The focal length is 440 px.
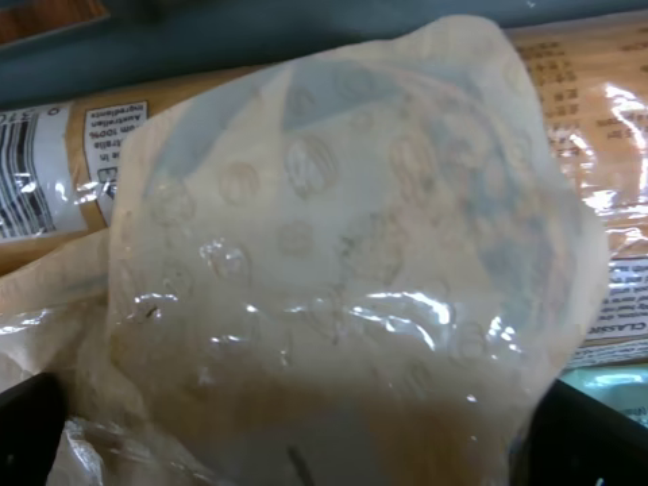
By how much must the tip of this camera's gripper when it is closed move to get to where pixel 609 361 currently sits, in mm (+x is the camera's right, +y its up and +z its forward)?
(68, 10, 0)

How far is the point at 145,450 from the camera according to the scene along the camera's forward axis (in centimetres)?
7.8

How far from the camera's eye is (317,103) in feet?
0.232

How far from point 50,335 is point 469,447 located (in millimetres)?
78

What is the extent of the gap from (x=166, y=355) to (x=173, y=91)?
1.88 inches

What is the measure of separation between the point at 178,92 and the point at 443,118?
4.7 cm

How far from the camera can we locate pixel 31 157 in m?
0.072

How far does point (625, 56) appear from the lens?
0.259ft

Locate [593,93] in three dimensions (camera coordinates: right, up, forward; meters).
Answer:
(0.045, 0.025, 0.078)

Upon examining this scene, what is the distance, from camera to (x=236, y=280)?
70 millimetres

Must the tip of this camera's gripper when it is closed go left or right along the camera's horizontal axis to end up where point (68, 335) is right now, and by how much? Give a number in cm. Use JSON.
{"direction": "left", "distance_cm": 4.0}

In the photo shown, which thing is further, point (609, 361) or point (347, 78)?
point (609, 361)

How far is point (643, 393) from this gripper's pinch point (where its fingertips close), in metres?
0.076

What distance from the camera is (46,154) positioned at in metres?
0.073

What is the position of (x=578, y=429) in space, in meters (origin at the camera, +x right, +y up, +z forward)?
(0.040, -0.030, 0.073)

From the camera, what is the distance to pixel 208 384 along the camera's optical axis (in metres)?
0.072

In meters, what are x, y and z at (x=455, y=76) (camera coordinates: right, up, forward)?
(0.021, 0.027, 0.073)

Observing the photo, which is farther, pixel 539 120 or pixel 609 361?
pixel 609 361

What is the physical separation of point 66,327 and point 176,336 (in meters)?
0.026

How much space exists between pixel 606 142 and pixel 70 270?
97 millimetres

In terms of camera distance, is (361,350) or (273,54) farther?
(273,54)

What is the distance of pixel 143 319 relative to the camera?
0.072 meters

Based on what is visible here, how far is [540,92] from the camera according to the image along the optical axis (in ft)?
0.253
